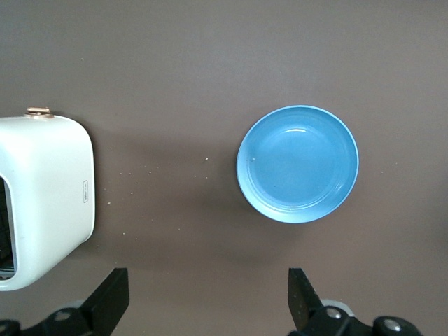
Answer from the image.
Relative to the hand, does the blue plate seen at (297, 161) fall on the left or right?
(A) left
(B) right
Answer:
(B)
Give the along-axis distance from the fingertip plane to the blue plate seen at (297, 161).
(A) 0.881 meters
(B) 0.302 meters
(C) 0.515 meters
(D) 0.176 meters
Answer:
(B)
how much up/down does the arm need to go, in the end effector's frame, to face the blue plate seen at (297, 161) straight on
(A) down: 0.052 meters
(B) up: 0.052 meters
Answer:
(B)
